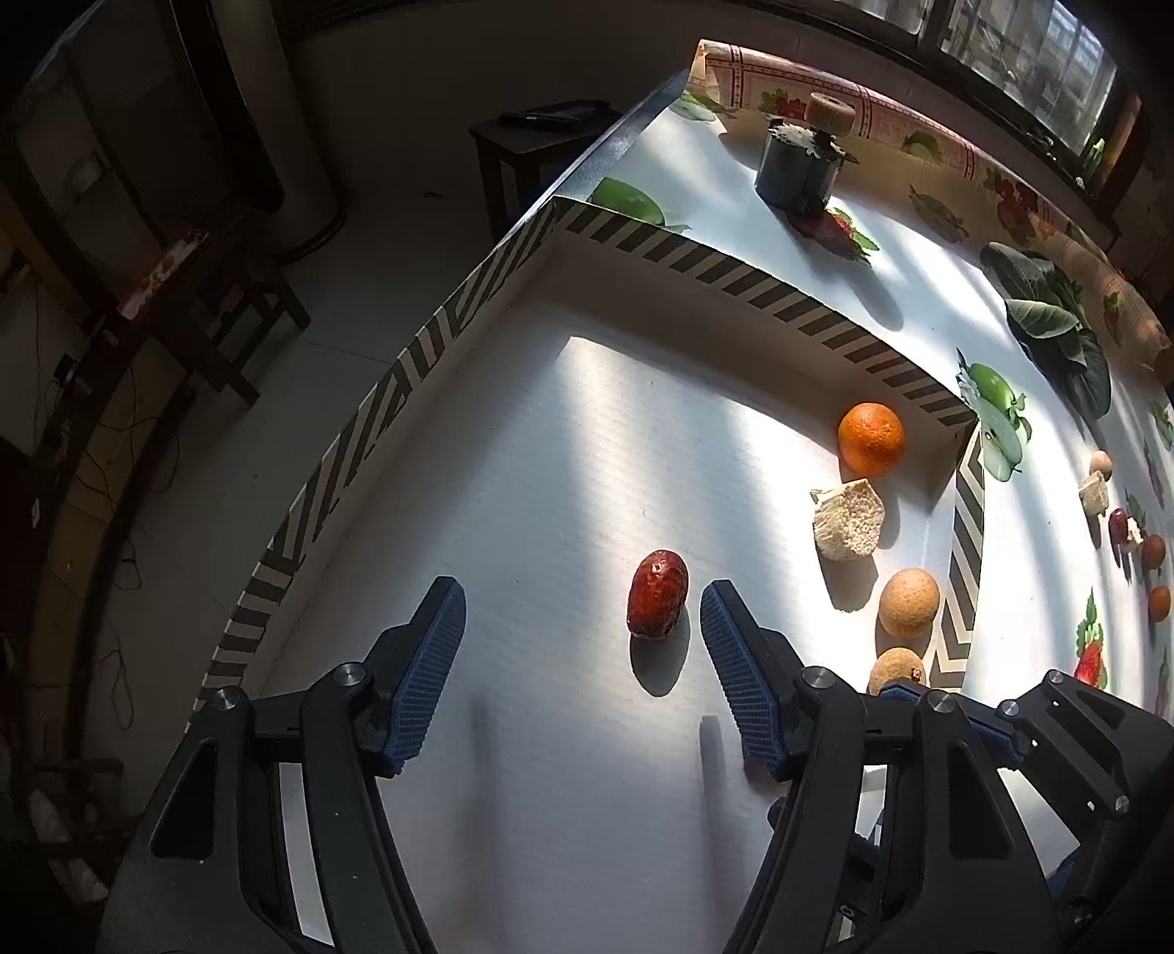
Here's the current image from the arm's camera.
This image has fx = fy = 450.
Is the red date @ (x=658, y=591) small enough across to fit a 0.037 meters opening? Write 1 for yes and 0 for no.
1
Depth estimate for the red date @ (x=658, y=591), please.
4.9 inches.
